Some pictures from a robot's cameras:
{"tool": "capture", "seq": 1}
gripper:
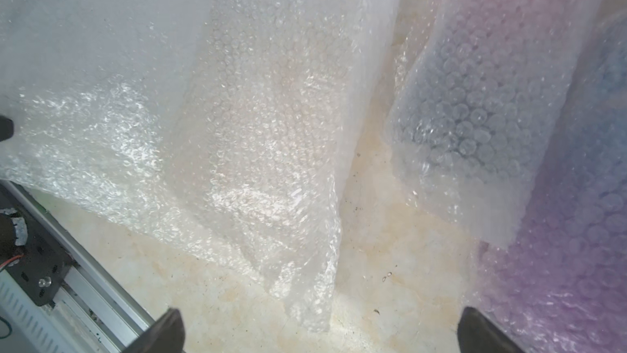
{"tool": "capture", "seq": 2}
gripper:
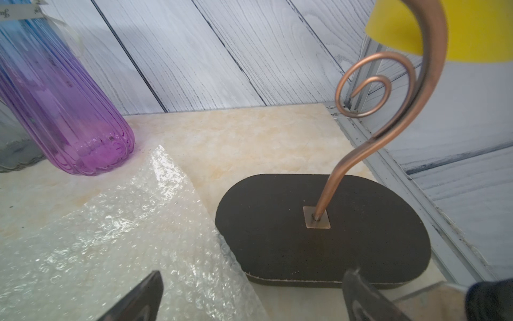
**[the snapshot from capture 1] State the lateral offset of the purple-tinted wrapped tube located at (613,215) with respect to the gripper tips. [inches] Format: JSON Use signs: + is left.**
{"left_in": -6.4}

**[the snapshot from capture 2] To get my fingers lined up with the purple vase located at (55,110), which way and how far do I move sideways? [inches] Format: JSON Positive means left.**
{"left_in": 9.3}

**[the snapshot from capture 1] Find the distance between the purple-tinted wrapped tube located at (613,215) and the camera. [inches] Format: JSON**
{"result_in": 6.1}

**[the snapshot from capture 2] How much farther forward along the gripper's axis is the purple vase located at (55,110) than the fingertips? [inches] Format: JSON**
{"result_in": 6.1}

